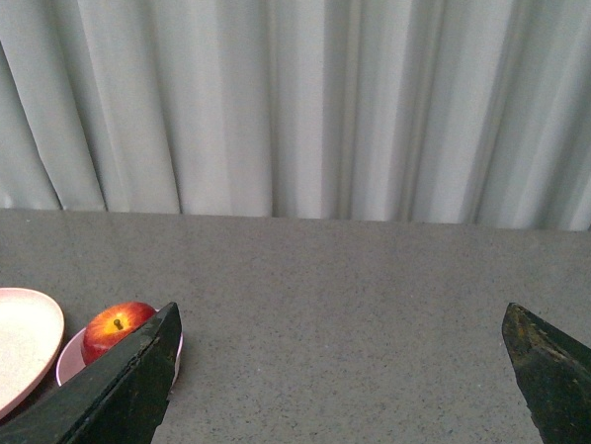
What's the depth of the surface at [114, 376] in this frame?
72mm.
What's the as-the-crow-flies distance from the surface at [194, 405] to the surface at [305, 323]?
165mm.
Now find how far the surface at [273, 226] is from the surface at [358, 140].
217mm.
